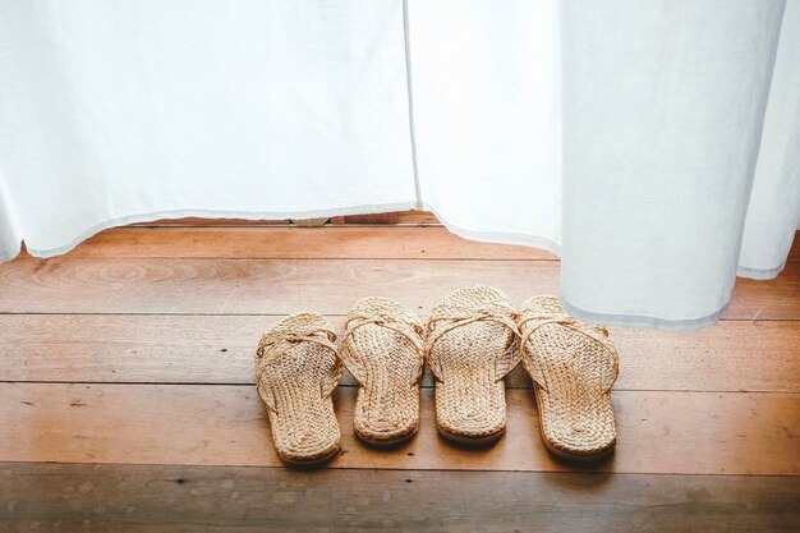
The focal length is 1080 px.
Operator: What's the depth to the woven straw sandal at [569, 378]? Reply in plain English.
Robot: That's 122 cm.
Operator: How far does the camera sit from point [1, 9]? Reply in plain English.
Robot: It's roughly 121 cm from the lens.
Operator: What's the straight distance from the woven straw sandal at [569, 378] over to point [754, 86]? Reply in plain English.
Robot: Approximately 39 cm.
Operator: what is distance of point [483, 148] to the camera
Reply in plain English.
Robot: It's about 124 cm away.
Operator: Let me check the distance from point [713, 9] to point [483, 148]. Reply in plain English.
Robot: 34 cm
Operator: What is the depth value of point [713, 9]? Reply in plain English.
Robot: The camera is 97 cm from point [713, 9].
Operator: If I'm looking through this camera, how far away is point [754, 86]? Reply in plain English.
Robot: Point [754, 86] sits about 99 cm away.
